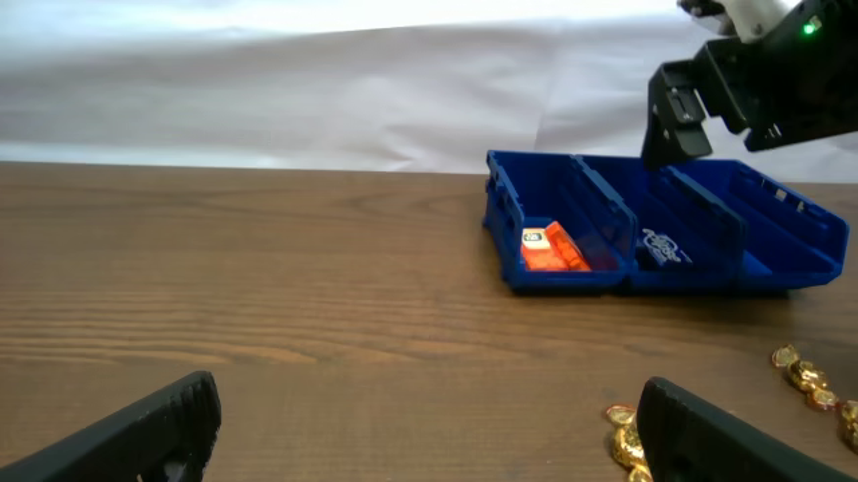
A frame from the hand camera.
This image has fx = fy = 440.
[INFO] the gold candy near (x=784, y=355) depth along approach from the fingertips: 20.7 cm
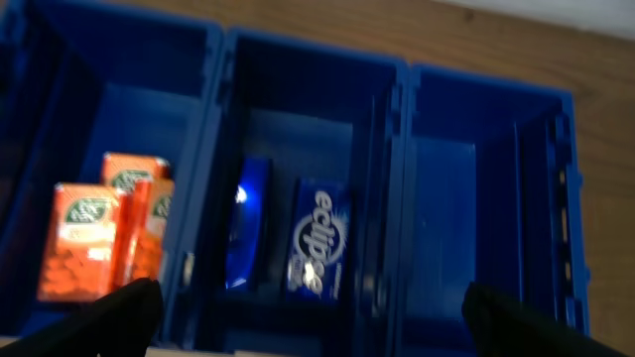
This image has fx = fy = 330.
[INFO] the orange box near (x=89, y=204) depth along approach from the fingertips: 8.1 cm
